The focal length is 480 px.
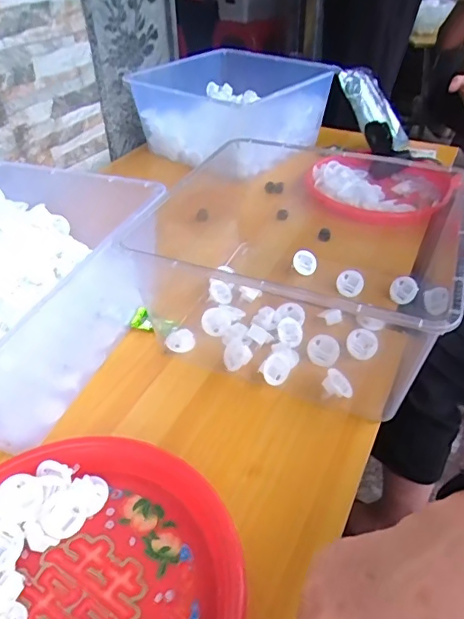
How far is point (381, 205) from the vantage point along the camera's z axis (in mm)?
716

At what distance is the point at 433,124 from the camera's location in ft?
5.556

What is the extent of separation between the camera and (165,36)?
0.897 m

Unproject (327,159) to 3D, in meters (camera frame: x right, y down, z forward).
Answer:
(0.156, -0.246, 0.794)

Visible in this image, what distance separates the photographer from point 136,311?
546 mm

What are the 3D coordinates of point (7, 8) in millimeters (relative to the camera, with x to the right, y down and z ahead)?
(-296, -397, 637)

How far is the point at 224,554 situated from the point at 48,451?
0.166 metres

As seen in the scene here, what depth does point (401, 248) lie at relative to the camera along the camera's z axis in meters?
0.713

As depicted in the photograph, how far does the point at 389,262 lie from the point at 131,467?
1.601 feet

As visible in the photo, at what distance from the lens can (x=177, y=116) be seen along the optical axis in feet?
2.770

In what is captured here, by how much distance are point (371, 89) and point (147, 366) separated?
608mm

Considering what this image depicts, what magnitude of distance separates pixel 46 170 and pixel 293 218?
348 millimetres

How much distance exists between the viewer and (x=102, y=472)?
0.404 m

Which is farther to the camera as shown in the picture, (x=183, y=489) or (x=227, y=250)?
(x=227, y=250)

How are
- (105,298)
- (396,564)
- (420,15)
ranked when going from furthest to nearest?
(420,15) > (105,298) > (396,564)

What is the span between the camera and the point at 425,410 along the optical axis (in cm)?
61.9

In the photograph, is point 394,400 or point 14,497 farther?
point 394,400

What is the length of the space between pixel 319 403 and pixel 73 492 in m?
0.248

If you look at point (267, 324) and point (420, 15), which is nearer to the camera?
point (267, 324)

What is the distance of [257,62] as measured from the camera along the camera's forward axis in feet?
2.886

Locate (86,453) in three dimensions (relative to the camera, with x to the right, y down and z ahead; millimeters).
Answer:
(-122, 120, 405)

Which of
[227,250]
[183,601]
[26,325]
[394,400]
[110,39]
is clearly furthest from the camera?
[110,39]

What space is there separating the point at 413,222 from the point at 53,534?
615 mm
